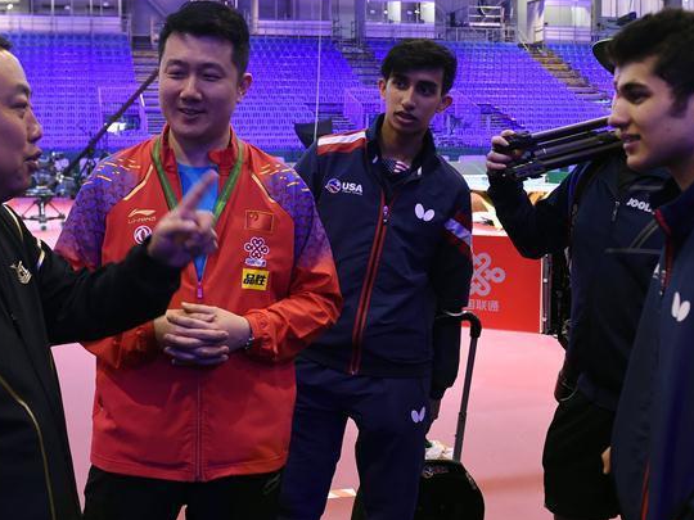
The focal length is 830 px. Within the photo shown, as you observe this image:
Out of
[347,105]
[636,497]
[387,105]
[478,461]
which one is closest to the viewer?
[636,497]

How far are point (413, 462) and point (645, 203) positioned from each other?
0.98m

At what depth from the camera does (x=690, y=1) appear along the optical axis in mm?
23850

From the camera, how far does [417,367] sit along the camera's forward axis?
2.54 m

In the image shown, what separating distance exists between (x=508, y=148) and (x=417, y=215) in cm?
34

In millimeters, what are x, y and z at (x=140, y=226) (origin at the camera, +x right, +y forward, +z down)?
(-472, 1855, -76)

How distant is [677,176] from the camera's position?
166 cm

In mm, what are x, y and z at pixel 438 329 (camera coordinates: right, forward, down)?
(290, 2680, 221)

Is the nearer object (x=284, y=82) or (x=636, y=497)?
(x=636, y=497)

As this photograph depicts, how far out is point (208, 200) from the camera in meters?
1.93

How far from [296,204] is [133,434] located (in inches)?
25.9

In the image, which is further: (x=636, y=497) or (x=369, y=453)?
(x=369, y=453)

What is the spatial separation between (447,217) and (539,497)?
163 cm

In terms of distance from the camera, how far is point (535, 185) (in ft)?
35.8

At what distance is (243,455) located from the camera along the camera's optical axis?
1809 millimetres

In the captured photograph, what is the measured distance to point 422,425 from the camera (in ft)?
8.25

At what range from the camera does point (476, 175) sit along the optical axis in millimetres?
12063

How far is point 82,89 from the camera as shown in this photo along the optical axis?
1888cm

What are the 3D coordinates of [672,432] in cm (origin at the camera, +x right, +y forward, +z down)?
(56, 149, 30)

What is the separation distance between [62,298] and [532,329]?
546 cm

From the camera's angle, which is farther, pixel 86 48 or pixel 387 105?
pixel 86 48

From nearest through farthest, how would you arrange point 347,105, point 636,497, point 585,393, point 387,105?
1. point 636,497
2. point 585,393
3. point 387,105
4. point 347,105

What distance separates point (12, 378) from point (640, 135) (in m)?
1.23
